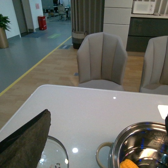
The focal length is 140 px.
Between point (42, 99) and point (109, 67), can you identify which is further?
point (109, 67)

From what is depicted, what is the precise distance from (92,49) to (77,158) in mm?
1095

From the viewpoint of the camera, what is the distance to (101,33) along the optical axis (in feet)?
4.426

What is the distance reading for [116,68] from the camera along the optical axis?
137.0 centimetres

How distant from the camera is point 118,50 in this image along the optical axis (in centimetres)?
129.8

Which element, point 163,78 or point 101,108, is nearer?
point 101,108

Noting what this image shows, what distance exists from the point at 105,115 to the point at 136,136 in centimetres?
25.7

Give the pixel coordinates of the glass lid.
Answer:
(54, 159)

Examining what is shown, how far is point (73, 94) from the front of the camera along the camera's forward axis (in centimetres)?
76.7

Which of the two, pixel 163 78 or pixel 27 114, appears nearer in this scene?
pixel 27 114

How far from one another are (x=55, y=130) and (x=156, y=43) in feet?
3.775

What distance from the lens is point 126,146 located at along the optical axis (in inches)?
14.15

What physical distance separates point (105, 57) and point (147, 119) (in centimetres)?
91.0

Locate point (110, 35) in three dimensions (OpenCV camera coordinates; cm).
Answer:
(25.3, -46.3, 132.2)

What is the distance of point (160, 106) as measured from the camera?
664 mm

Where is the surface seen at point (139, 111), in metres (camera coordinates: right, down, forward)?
(0.264, 0.128, 0.640)

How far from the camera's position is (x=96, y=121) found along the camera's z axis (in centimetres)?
59.2

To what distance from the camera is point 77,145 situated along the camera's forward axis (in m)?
0.491
